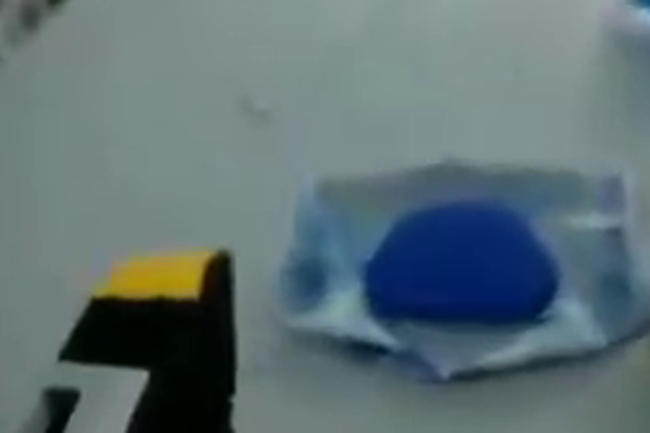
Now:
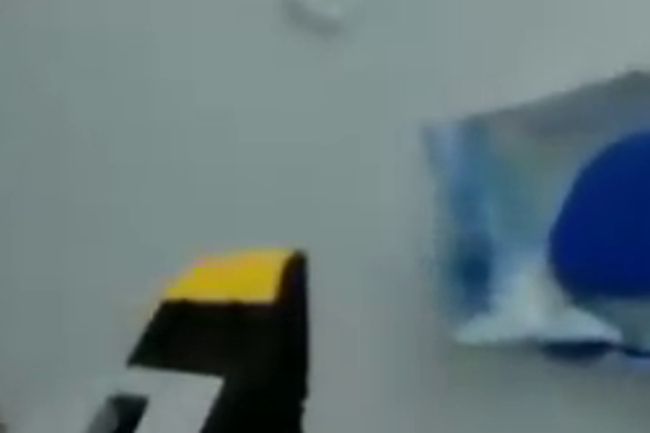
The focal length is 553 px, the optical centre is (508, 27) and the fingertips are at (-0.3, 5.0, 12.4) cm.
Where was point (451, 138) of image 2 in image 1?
[311, 194]
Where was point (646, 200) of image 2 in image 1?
[434, 250]
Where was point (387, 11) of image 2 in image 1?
[301, 108]
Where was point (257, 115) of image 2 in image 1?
[198, 172]
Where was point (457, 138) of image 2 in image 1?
[314, 195]
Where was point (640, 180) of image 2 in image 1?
[436, 238]
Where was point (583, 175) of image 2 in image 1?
[394, 230]
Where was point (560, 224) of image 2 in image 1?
[373, 263]
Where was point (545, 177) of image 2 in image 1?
[367, 229]
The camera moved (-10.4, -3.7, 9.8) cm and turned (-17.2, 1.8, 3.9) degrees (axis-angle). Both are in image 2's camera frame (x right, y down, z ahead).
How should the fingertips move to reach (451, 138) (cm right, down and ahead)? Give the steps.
Same point in image 1: (311, 194)
Lens distortion: too large to triangulate
Depth ≈ 23.6 cm
Right of the camera = (x - centre x) · depth / focal length = (451 - 508) · 23.6 / 553 = -2.4 cm
Down from the camera = (y - centre y) · depth / focal length = (138 - 27) · 23.6 / 553 = 4.7 cm
From the fingertips = (right, down, depth) - fingertips = (-2.4, 4.7, 23.6) - (-0.3, 5.0, 12.4) = (-2.1, -0.3, 11.2) cm
Between the fingers? no
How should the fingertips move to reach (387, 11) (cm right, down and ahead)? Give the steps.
Same point in image 1: (301, 108)
Lens distortion: too large to triangulate
Depth ≈ 31.4 cm
Right of the camera = (x - centre x) · depth / focal length = (387 - 508) · 31.4 / 553 = -6.9 cm
Down from the camera = (y - centre y) · depth / focal length = (11 - 27) · 31.4 / 553 = -0.9 cm
From the fingertips = (right, down, depth) - fingertips = (-6.9, -0.9, 31.4) - (-0.3, 5.0, 12.4) = (-6.6, -5.9, 19.0) cm
Between the fingers? no
